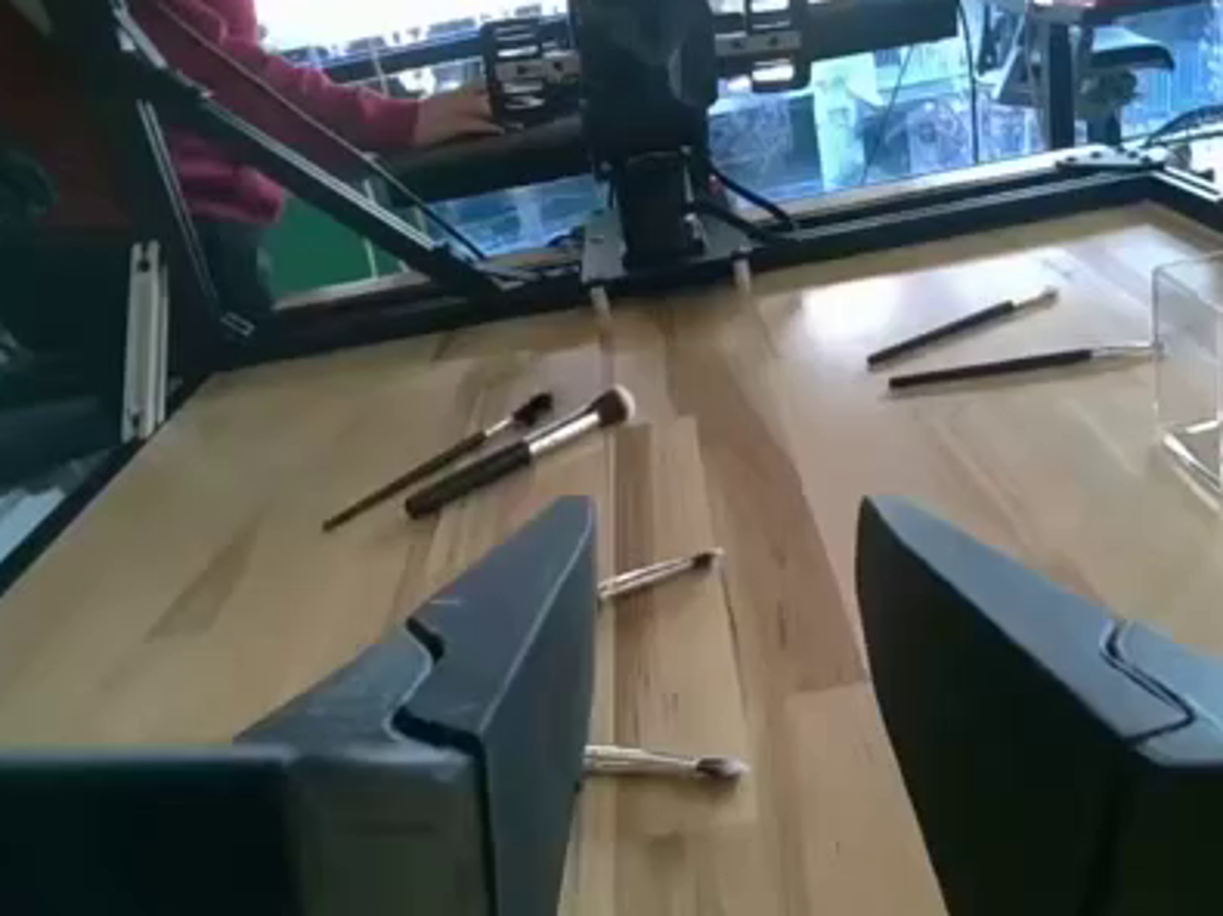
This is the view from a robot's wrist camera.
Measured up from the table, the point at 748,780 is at 0.0 cm.
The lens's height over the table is 24.8 cm.
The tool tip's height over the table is 18.5 cm.
